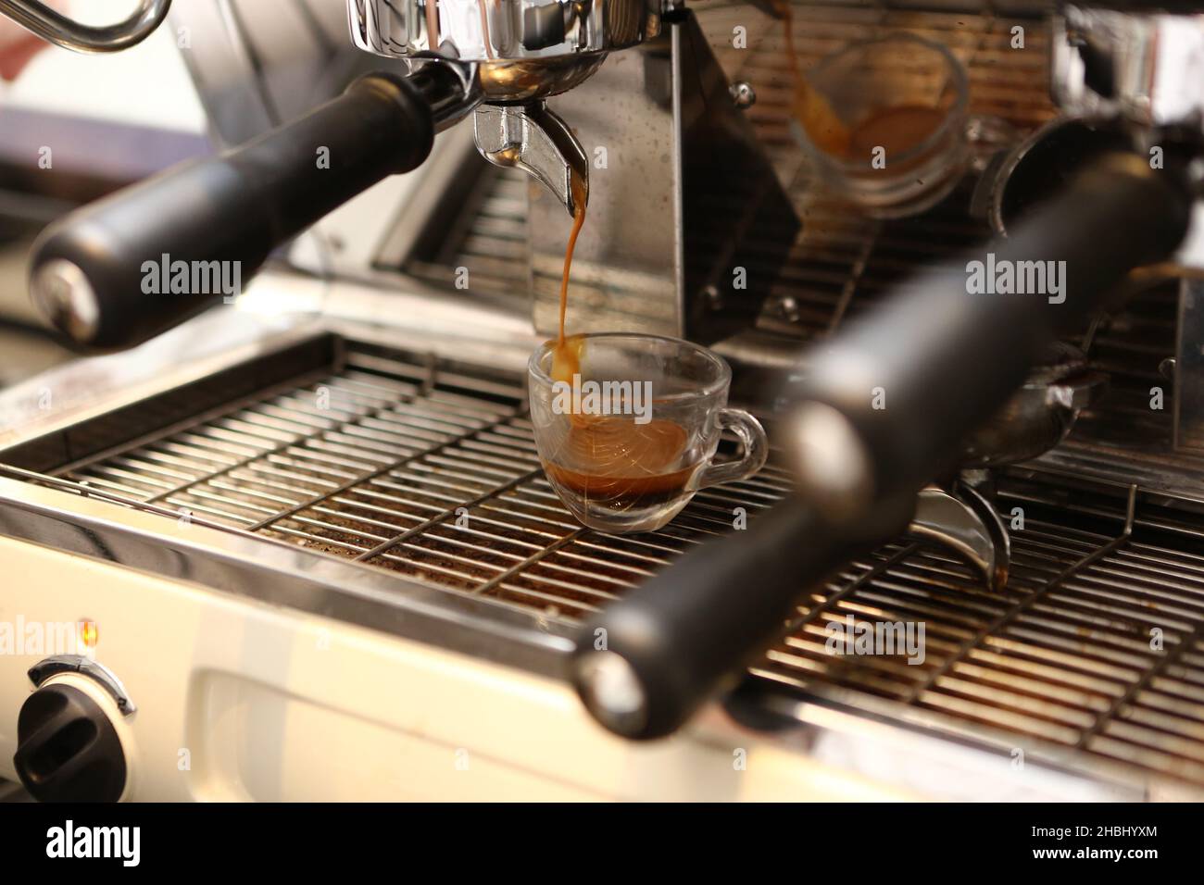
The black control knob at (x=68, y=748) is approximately 4.2 centimeters in width.
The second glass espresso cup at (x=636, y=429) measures 6.4 centimeters across.
